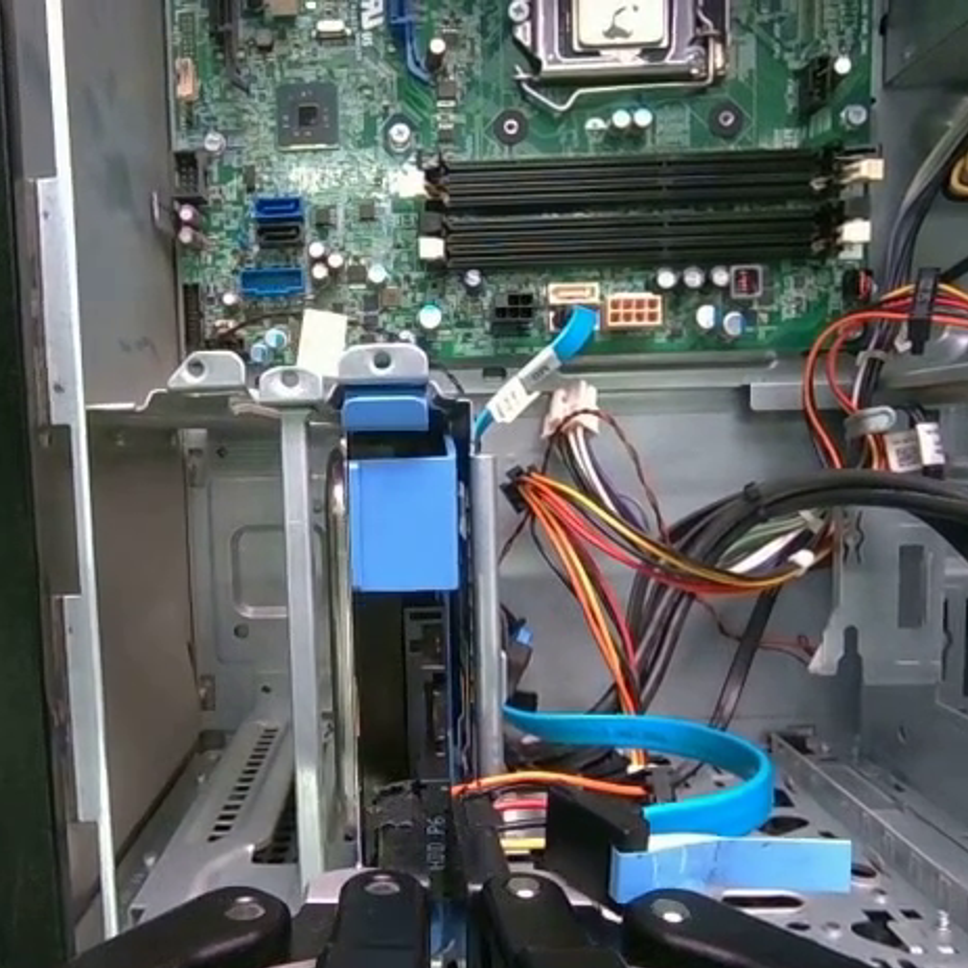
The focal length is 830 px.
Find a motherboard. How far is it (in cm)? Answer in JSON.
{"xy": [440, 172], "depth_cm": 28.9}
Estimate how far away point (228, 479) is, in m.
0.321
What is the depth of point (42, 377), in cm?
15.3
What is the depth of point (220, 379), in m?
0.161
